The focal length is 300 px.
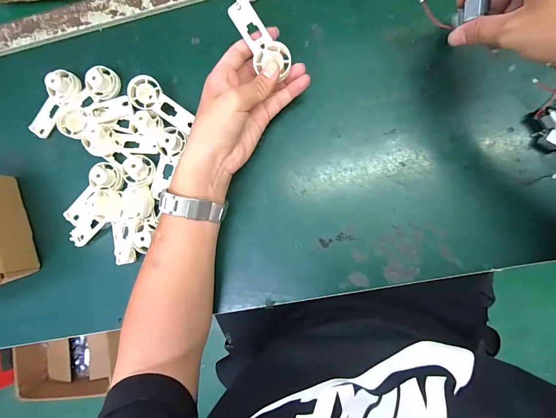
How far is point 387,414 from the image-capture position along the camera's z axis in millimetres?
258

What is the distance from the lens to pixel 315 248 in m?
0.38

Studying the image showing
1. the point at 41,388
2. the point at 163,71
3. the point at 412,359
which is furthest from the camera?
the point at 41,388

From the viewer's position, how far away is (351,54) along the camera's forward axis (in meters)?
0.37

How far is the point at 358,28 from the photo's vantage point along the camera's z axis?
37.0 centimetres

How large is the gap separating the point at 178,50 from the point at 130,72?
2.74 inches

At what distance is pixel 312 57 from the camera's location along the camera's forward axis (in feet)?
1.24

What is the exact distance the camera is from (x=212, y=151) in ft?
0.98

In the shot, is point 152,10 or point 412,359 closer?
point 412,359

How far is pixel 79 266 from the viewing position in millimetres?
423

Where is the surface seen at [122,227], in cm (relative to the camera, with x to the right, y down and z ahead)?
(-19.4, 2.3, 37.8)

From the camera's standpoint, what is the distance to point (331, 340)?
1.189 ft

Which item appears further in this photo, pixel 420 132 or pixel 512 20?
pixel 420 132

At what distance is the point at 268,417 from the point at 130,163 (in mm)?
314

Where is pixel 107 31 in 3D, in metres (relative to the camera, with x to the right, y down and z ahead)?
(-0.229, -0.238, 0.407)

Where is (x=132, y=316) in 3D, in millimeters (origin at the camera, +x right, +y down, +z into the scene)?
(-158, 116, 328)

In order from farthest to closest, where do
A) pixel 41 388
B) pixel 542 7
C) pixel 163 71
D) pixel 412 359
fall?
pixel 41 388
pixel 163 71
pixel 412 359
pixel 542 7

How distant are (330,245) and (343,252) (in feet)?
0.06

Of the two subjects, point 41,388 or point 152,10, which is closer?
point 152,10

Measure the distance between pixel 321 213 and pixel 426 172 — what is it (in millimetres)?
134

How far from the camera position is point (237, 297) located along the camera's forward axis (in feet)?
1.26

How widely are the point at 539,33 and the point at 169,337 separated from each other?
0.41 metres

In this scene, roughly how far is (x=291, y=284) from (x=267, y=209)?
0.10m
